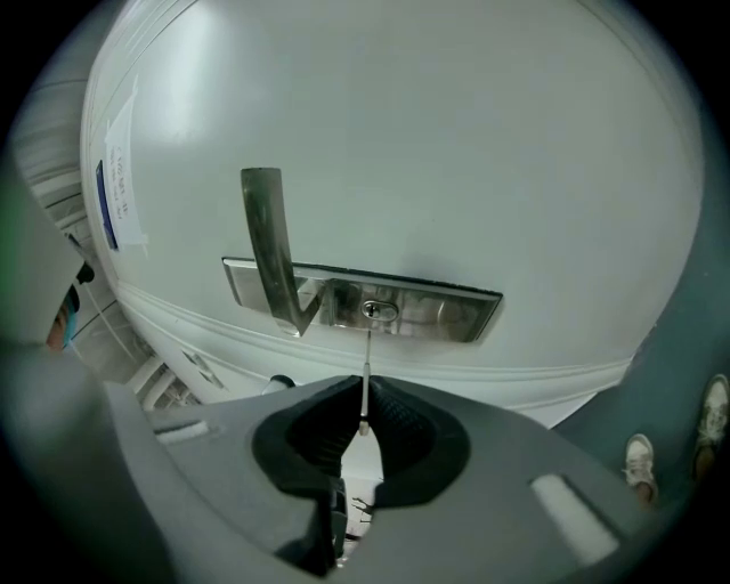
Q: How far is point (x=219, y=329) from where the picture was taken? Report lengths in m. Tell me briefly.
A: The depth is 0.243 m.
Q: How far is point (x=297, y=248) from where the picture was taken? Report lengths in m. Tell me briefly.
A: The depth is 0.156 m.
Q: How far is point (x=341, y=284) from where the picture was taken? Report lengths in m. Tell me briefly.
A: The depth is 0.164 m.
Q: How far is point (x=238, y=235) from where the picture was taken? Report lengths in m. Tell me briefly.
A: The depth is 0.150 m.
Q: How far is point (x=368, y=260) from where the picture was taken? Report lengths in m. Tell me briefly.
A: The depth is 0.153 m.
